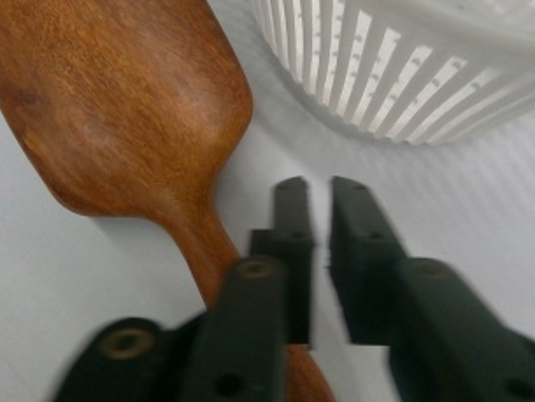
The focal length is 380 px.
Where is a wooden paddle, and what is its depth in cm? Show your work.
Location: (102, 55)
Endpoints: (34, 162), (231, 50)
Size in the image = √((231 - 34)² + (162 - 50)²) = 227 px
Physical size ≈ 7.9 cm
Distance = focal length · physical size / size in the image = 380 · 7.9 / 227 = 13.2 cm
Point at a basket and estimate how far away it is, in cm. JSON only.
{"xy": [427, 58], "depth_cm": 8.0}
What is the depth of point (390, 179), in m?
0.16
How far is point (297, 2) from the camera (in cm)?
9.7
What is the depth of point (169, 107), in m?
0.12
